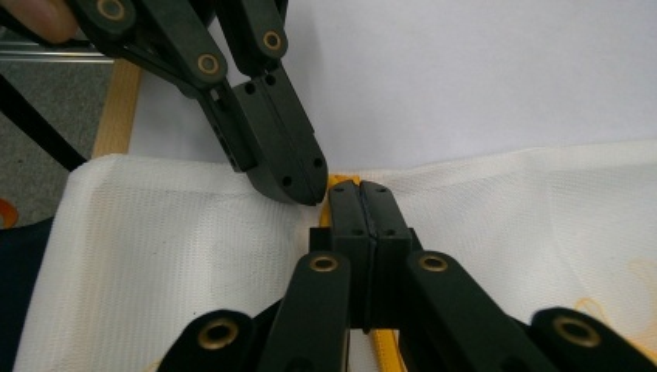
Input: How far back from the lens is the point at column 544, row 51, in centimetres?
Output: 18.8 cm
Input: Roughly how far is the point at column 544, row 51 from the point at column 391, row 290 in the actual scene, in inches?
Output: 7.4 in
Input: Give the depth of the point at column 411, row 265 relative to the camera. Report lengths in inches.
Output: 2.4 in
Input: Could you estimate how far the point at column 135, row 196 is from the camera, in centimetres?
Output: 10.9 cm
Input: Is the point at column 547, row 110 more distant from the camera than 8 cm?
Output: yes
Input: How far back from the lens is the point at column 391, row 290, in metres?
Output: 0.070 m
